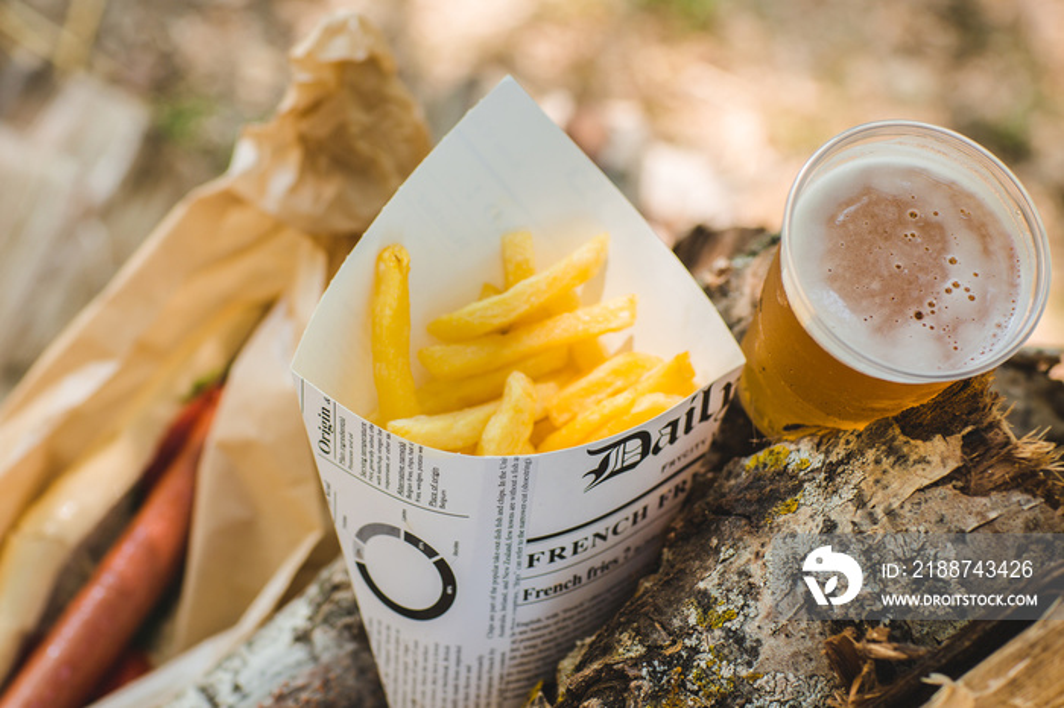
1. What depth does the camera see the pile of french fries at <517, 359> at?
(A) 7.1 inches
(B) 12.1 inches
B
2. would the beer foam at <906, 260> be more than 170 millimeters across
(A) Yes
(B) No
B
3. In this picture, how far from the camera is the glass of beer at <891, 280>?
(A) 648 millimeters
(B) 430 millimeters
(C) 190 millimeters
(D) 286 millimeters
D
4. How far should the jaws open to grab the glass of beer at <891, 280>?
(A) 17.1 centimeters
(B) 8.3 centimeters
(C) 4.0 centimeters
B
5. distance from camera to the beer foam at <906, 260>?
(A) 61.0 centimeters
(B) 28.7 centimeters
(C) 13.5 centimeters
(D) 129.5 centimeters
B
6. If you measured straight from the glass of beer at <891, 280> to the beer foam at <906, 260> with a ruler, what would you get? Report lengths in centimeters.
0.8 centimeters
